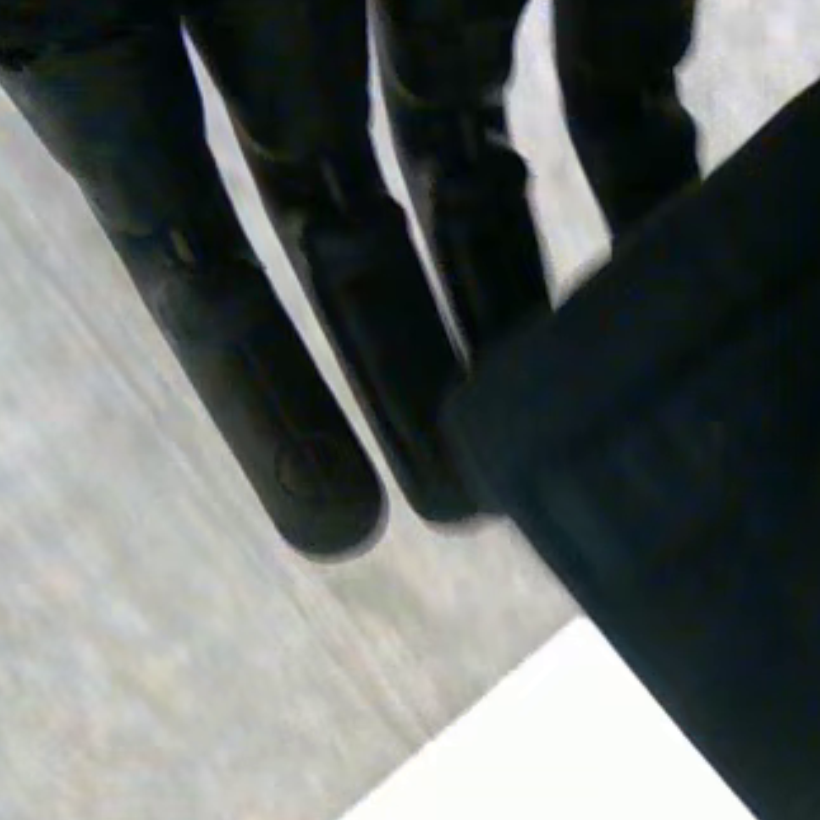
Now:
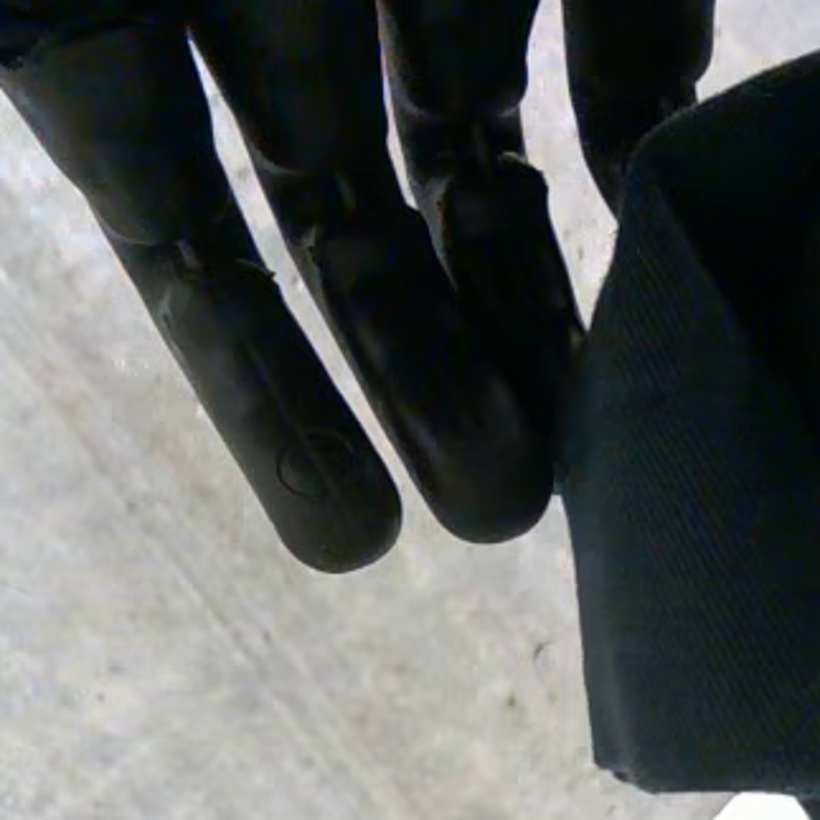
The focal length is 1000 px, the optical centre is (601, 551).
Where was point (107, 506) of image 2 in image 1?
out of view
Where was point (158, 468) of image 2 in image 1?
[50, 209]
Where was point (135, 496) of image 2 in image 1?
[26, 236]
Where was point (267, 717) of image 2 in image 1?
[164, 463]
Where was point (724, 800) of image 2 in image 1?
hidden
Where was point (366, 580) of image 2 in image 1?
hidden
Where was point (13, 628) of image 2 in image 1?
out of view
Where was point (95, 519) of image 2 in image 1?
out of view
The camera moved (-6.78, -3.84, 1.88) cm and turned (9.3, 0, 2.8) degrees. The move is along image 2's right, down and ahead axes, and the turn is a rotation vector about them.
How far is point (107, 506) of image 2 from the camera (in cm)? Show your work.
Same point in image 1: out of view, so can't triangulate
Depth ≈ 54.5 cm
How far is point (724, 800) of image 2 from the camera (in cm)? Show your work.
Same point in image 1: hidden, so can't triangulate
Depth ≈ 68.8 cm
